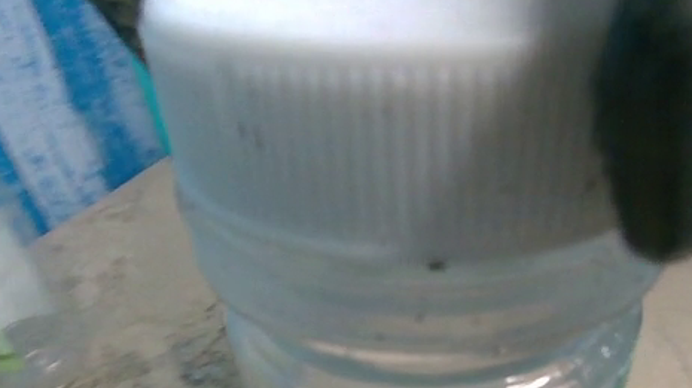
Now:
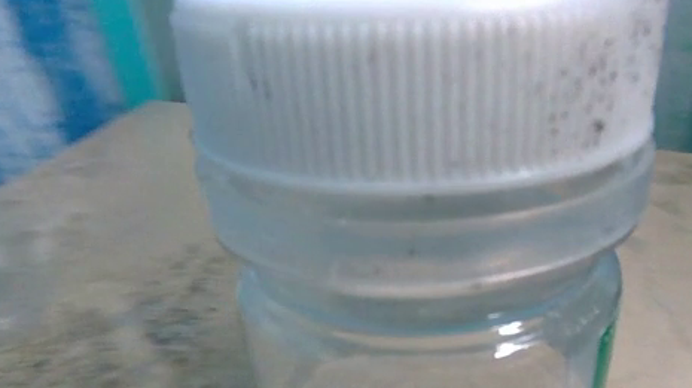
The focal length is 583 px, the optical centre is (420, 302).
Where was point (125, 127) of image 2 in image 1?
[162, 171]
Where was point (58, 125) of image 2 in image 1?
[102, 173]
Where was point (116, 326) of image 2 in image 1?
[154, 367]
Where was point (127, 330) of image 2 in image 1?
[163, 372]
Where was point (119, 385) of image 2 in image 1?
out of view
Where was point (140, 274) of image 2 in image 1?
[175, 317]
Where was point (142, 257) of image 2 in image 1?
[177, 301]
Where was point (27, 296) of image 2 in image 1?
[73, 339]
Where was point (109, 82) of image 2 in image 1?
[147, 130]
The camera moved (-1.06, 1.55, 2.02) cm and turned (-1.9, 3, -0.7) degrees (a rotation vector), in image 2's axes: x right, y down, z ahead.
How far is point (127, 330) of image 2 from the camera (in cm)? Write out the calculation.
In image 1: (163, 372)
Lens distortion: small
With the camera's turn undone = (163, 372) rotated by (1.9, -3, 0.7) degrees = (126, 351)
Parallax in y = 351 - 330 = 21 px
Pixels from centre = 351 - 302 = 49 px
Depth = (focal length × move down - pixels from centre × move ahead) / parallax = (583 × 1.55 - 49 × 2.02) / 21 = (903.65 - 98.98) / 21 = 804.67 / 21 = 38.3 cm
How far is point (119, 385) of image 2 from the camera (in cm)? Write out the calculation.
In image 1: out of view, so can't triangulate
Depth by eye ≈ 34.8 cm
